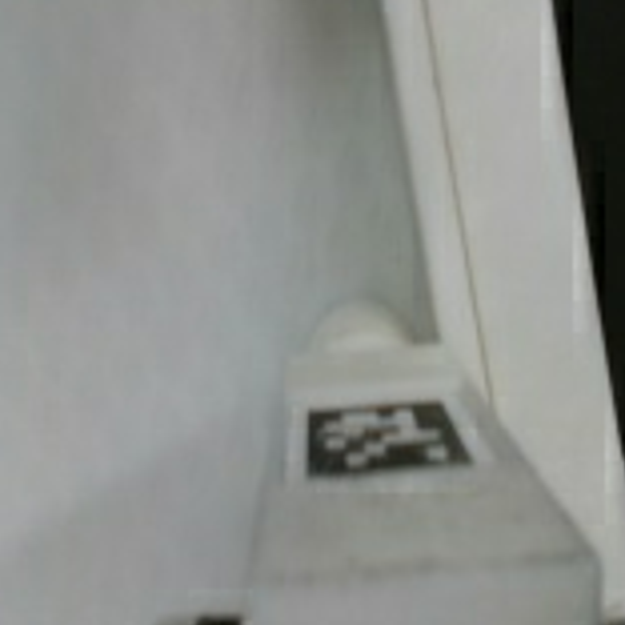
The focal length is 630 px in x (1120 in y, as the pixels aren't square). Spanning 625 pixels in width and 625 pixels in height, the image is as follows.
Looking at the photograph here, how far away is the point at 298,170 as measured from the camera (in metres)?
0.14

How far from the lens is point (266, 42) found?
14.0 cm

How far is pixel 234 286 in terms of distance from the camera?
145mm

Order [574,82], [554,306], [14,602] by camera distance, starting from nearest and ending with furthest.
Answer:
[554,306] → [574,82] → [14,602]

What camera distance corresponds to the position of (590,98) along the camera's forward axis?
13.5cm

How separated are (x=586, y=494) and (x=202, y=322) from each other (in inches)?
3.31

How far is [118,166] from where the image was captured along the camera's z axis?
145 millimetres

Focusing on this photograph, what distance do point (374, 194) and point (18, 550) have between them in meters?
0.10

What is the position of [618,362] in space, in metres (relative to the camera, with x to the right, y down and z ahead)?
(0.069, 0.006, 0.138)

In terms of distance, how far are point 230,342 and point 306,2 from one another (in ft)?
0.15

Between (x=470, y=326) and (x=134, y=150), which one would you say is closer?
(x=470, y=326)

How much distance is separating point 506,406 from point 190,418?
0.07 metres

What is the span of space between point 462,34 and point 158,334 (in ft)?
0.26

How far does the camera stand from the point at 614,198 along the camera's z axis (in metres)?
0.14

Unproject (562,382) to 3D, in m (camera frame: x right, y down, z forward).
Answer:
(0.046, 0.007, 0.114)

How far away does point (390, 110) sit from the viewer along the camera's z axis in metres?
0.14

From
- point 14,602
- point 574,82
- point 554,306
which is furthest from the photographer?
point 14,602

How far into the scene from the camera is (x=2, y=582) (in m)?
0.15

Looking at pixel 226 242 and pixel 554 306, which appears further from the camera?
pixel 226 242

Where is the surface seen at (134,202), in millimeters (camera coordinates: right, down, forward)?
(-40, -14, 145)

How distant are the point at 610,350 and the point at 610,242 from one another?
0.01 metres

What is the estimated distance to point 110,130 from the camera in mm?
144
